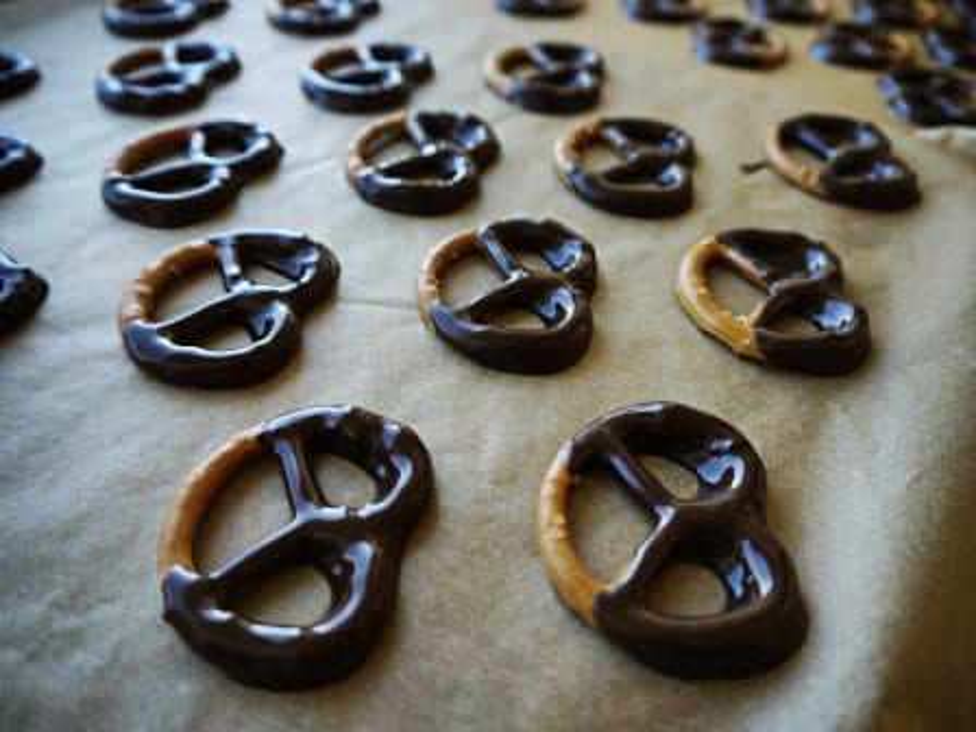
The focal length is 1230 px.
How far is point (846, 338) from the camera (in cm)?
23.1
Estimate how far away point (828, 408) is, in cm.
22.6
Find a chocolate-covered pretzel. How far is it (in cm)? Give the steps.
Position in the image: (299, 543)
Endpoints: (214, 663), (393, 421)
Size in the image = √((393 - 214)² + (663 - 421)²) = 301 px
True size ≈ 4.6 cm
Depth = focal length × true size / size in the image = 1230 × 4.6 / 301 = 18.8 cm
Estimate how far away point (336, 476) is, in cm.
20.7
